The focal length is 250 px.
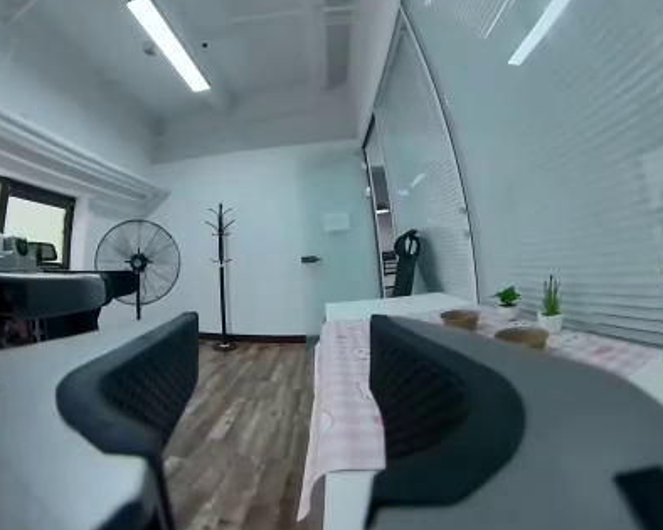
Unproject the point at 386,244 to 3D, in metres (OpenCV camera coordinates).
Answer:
(0.648, -0.224, 3.053)

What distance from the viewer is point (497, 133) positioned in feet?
2.392

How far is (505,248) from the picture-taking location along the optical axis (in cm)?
84.4

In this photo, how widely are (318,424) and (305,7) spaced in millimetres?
2954

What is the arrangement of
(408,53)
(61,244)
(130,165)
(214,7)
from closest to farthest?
(408,53) < (214,7) < (61,244) < (130,165)

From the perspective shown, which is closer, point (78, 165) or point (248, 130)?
point (78, 165)

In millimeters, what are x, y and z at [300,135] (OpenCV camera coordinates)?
(-374, -1691, 3024)

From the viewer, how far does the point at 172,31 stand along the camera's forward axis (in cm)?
116.5

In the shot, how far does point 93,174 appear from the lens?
1.830 metres

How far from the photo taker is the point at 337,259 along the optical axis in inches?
119.05

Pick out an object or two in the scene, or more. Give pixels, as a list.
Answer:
- table [347,495]

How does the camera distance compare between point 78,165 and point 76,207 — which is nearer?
point 78,165

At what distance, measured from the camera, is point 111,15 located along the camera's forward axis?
3.419ft

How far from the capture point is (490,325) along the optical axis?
74.4cm

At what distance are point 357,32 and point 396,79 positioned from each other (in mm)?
1133

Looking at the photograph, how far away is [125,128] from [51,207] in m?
1.433

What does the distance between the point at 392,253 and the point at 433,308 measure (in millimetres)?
2034

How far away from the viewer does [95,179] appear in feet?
6.451
